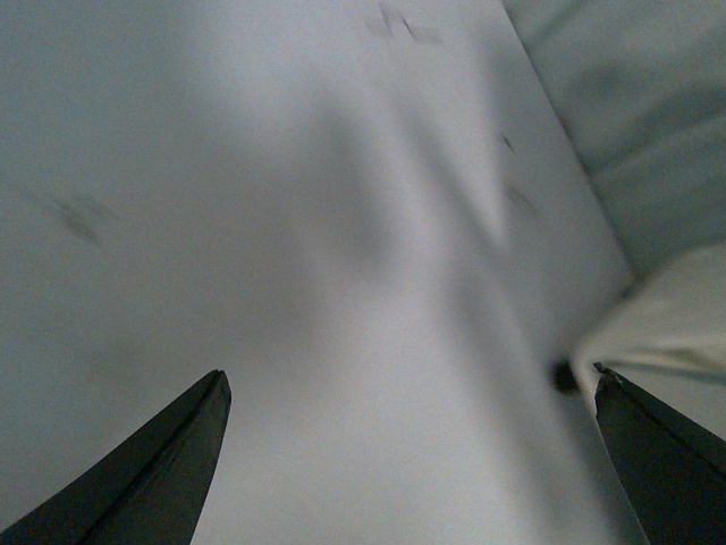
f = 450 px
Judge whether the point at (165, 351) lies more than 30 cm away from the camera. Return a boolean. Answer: false
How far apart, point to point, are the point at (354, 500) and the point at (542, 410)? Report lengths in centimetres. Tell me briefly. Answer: Roughly 12.5 cm.
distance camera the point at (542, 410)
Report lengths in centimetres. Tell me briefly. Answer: Roughly 23.4 cm.
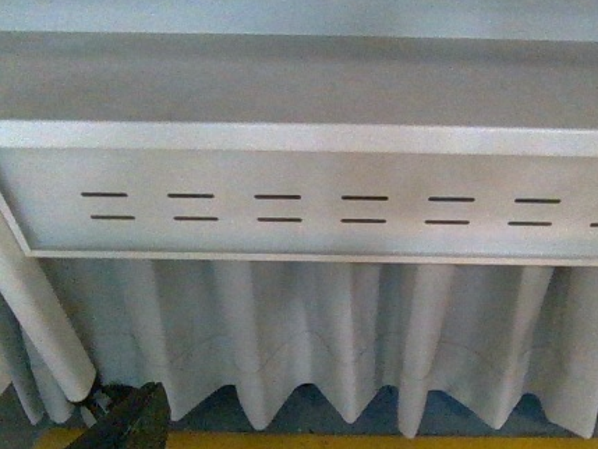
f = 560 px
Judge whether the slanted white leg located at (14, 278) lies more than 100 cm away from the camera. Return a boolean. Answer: false
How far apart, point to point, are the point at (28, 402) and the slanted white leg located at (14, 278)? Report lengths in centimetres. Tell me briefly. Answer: Roughly 30.2 cm.
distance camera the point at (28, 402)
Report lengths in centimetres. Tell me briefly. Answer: Roughly 77.5 cm.
